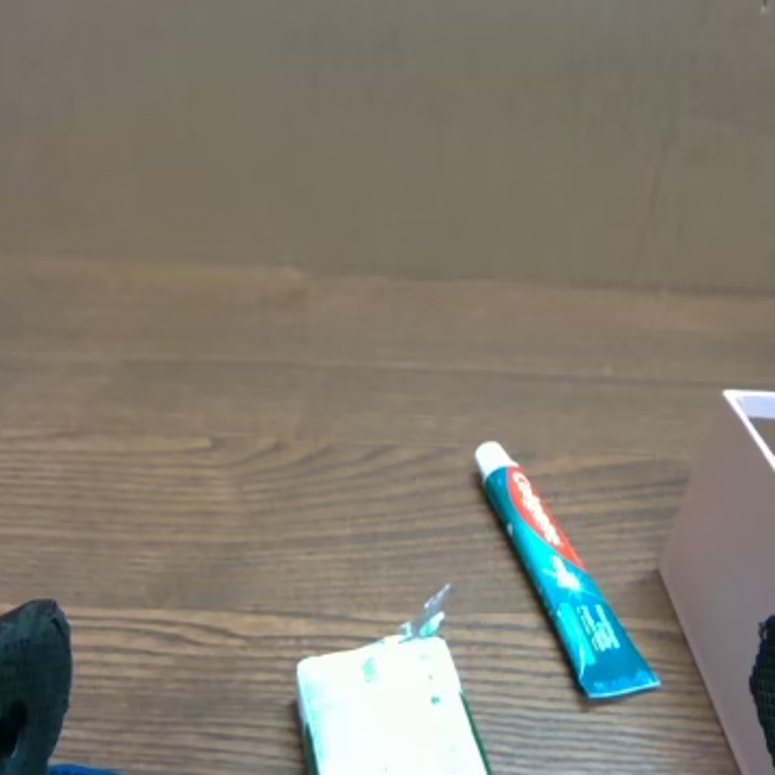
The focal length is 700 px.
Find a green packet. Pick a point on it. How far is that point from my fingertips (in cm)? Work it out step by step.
Where the fingertips would meet: at (410, 637), depth ≈ 9.5 cm
Green packet: at (379, 692), depth ≈ 24.0 cm
Ahead = object depth - fingertip depth = 24.0 - 9.5 = 14.5 cm
Right of the fingertips ≈ -1.2 cm
Down from the fingertips ≈ 7.0 cm
Distance = sqrt(ahead^2 + right^2 + down^2) = sqrt(14.5^2 + (-1.2)^2 + 7.0^2) = 16.1 cm
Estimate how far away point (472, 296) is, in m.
0.58
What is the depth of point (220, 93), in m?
0.52
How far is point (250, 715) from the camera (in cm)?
25.8
